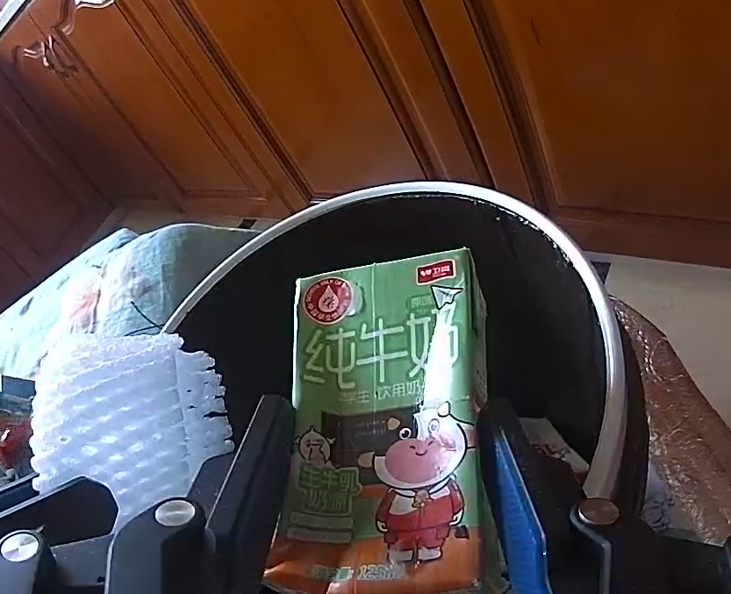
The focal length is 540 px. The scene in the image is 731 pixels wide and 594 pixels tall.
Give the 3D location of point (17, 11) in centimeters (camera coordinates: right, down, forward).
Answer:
(-79.8, -63.1, 91.4)

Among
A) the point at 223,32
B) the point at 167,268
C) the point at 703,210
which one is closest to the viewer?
the point at 167,268

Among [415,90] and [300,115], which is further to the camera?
[300,115]

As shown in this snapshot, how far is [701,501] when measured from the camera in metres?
0.33

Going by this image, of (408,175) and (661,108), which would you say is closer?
(661,108)

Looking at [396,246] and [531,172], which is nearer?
[396,246]

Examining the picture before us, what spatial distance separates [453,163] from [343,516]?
652mm

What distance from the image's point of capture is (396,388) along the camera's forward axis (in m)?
0.12

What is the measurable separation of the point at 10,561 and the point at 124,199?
1.58 metres

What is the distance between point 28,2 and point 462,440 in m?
1.23

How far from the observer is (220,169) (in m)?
1.04

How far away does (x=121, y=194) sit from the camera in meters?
1.44

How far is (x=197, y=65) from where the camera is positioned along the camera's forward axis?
2.603 ft

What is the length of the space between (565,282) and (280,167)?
80.9cm

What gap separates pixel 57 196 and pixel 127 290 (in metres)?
1.34

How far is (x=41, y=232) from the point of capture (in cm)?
138.3

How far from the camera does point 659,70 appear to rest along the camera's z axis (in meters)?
0.45

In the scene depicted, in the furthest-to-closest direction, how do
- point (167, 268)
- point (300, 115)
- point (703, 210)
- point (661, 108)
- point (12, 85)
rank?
point (12, 85), point (300, 115), point (703, 210), point (661, 108), point (167, 268)

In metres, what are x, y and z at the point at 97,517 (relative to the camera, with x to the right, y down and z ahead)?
(-0.079, 0.066, 0.137)

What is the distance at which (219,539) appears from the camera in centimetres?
7.6

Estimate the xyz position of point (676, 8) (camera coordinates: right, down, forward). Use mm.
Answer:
(282, -260, 382)

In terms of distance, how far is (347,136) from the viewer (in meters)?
0.77

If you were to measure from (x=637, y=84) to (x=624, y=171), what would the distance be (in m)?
0.13
